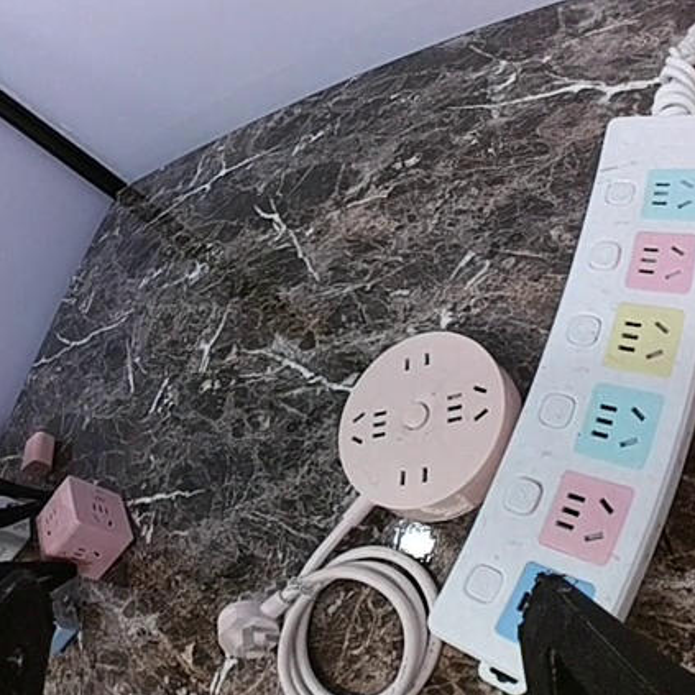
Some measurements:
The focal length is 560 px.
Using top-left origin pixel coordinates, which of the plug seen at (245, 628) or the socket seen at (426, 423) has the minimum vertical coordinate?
the socket
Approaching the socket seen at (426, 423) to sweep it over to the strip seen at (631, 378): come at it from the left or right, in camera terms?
left
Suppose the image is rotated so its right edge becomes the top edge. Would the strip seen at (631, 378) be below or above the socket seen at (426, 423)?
above
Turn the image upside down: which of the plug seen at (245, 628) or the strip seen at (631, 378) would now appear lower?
the strip
